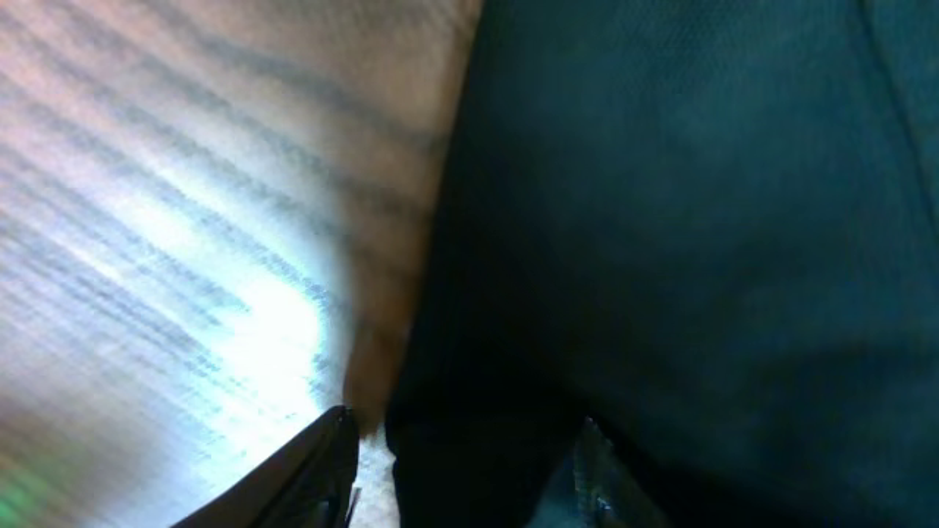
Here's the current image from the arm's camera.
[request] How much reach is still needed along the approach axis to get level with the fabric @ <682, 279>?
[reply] 0.6 cm
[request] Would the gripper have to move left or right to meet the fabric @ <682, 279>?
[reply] Right
